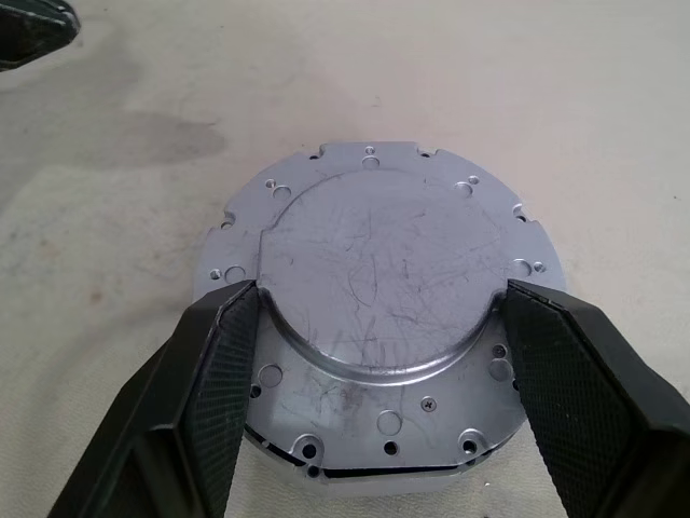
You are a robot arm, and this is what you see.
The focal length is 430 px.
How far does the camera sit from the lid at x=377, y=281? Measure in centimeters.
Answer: Relative to the camera, the lid at x=377, y=281 sits at a depth of 9.7 cm.
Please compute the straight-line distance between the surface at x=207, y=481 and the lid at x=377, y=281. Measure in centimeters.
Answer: A straight line from the surface at x=207, y=481 to the lid at x=377, y=281 would be 5.3 cm long.
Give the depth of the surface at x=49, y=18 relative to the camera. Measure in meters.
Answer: Along the camera's viewing axis, the surface at x=49, y=18 is 0.120 m out.
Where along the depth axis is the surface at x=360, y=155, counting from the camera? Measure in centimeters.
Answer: Along the camera's viewing axis, the surface at x=360, y=155 is 12.3 cm out.
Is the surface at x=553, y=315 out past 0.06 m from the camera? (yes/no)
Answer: Yes.
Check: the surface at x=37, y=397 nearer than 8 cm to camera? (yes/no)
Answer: No.
